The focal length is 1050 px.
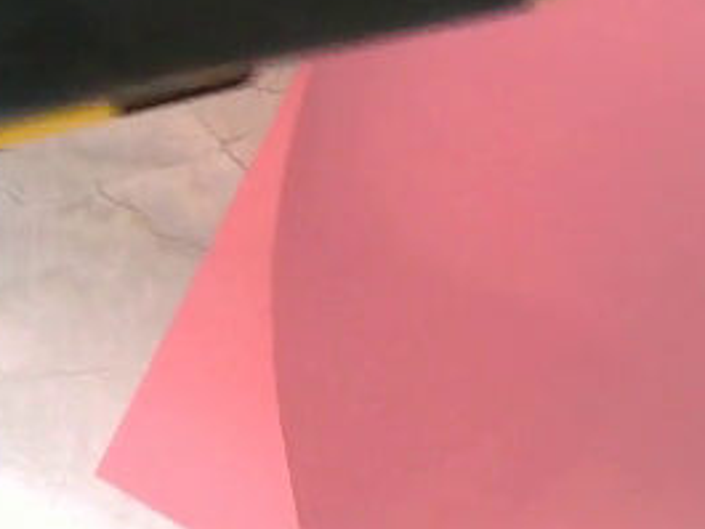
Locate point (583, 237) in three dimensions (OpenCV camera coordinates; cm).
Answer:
(3.4, -0.4, 15.6)

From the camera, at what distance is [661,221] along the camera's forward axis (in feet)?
0.507

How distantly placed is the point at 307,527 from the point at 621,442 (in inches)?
1.92

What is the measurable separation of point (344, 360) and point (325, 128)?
0.036 m

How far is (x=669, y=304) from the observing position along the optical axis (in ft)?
0.507

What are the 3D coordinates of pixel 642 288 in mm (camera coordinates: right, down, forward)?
(42, 3, 155)

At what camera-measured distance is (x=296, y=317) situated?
0.532ft

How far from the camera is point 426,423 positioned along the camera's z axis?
160mm

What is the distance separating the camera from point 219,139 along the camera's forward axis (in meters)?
0.163

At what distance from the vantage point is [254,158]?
163mm

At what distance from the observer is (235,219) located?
0.163 metres

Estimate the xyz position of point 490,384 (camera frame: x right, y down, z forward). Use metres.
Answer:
(0.020, 0.018, 0.158)

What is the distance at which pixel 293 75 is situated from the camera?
0.162 metres

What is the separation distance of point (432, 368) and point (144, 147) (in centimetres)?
5.7

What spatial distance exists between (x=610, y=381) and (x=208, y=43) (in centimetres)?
12.1

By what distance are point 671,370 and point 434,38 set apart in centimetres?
6.0

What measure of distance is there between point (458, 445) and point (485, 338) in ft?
0.054

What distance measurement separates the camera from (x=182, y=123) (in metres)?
0.164
